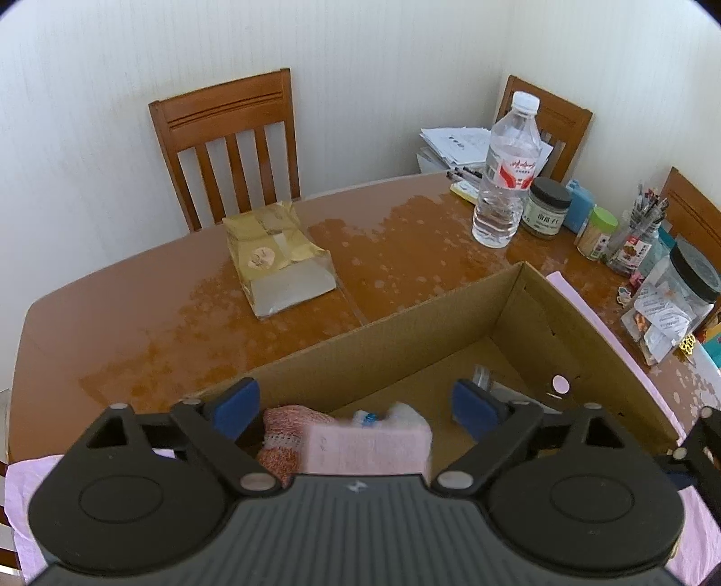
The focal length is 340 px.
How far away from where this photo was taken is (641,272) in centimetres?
39.5

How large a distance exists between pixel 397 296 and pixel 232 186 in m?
0.727

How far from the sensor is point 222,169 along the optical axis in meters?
0.839

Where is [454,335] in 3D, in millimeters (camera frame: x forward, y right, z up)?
(293, 87, -29)

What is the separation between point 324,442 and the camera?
0.200 metres

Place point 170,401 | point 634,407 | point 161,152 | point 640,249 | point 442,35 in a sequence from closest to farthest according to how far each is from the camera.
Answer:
1. point 634,407
2. point 170,401
3. point 640,249
4. point 161,152
5. point 442,35

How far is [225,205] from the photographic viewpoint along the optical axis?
36.01 inches

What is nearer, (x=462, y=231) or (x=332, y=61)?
(x=462, y=231)

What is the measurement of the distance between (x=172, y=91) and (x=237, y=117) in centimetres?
20.5

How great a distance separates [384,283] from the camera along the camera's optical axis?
0.396 m

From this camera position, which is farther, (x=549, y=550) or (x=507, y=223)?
(x=507, y=223)

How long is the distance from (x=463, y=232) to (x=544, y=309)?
0.772ft

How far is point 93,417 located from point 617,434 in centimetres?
40.6

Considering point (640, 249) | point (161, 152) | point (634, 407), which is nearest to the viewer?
point (634, 407)

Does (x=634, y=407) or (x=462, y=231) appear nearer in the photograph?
(x=634, y=407)

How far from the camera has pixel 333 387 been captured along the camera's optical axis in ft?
0.810

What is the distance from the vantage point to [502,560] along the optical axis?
37 millimetres

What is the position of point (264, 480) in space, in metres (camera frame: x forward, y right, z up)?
(0.060, -0.019, -0.036)

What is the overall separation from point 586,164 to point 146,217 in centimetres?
146.1

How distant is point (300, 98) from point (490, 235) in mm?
734

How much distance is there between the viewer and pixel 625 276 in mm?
422

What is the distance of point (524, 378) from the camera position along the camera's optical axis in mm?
310

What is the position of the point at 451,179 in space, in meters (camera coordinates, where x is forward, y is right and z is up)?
(0.576, 0.174, 0.228)
